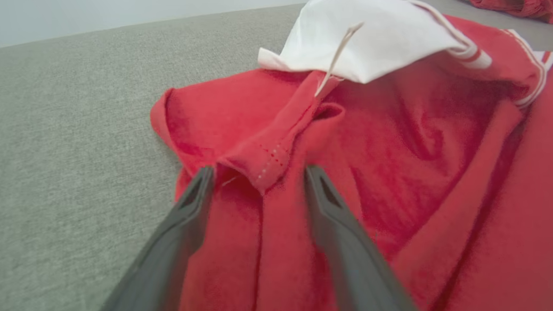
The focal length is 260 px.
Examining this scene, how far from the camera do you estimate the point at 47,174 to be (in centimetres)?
12.3

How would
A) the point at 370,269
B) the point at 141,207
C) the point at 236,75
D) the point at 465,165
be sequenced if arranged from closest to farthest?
the point at 370,269 → the point at 141,207 → the point at 465,165 → the point at 236,75

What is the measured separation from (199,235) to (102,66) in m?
0.187

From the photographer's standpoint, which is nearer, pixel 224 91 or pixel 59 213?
pixel 59 213

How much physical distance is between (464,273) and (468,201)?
33 mm

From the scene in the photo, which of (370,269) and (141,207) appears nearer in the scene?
(370,269)

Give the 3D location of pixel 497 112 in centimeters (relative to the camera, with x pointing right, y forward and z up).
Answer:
(12.8, 15.7, 2.5)

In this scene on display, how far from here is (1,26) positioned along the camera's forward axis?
13.55 inches

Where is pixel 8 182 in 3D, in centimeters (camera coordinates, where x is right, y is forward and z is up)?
(-13.8, 11.8, -1.4)

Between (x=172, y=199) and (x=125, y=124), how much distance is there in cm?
6.4

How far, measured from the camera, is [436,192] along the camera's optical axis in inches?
5.10

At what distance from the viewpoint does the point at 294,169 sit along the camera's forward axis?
0.110 metres

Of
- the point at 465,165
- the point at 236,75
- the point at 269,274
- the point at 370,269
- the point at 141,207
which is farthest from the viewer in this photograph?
the point at 236,75

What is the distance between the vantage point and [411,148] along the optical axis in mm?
148

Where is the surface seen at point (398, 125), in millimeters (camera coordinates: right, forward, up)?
(71, 158, 18)

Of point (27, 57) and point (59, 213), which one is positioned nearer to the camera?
point (59, 213)

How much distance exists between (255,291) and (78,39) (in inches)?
11.41

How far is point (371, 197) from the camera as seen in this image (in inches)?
4.97

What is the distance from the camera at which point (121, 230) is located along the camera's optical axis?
0.359 ft

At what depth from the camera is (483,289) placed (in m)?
0.098

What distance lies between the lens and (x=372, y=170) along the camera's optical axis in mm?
136

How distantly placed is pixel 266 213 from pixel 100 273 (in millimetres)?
73

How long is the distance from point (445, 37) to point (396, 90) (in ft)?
0.120
